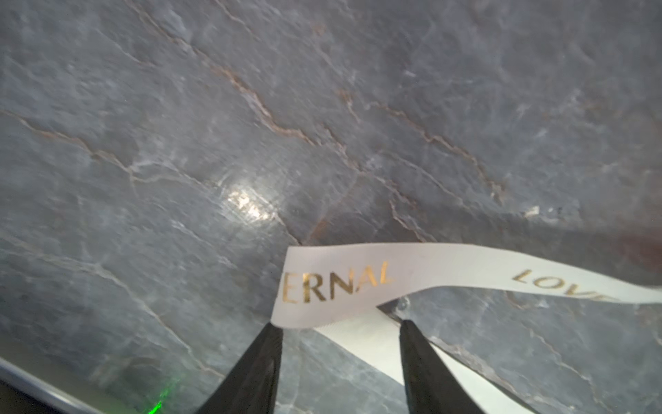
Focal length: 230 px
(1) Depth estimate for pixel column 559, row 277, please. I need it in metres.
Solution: about 0.103 metres
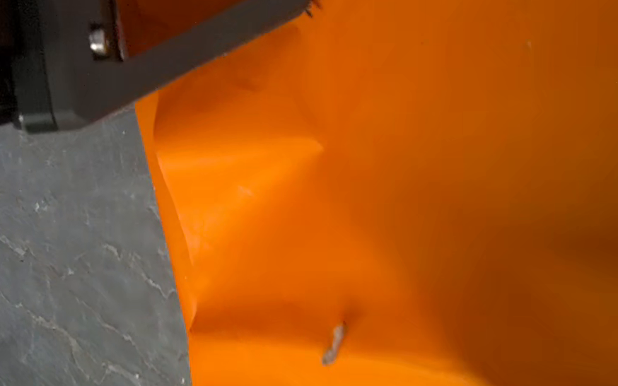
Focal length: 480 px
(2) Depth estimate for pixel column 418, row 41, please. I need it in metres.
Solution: about 0.134 metres
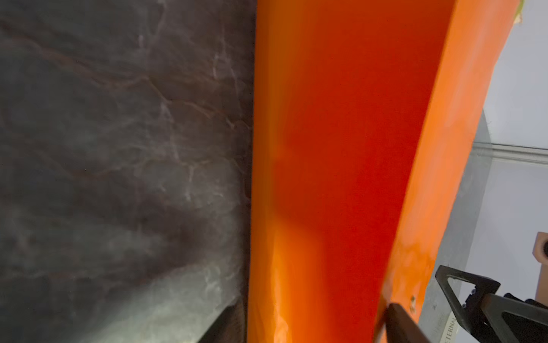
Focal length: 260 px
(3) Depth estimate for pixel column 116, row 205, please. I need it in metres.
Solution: about 0.089 metres
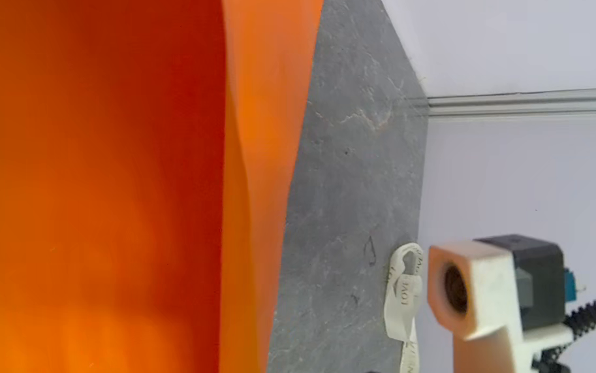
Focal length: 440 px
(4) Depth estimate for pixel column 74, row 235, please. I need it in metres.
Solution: about 0.180 metres
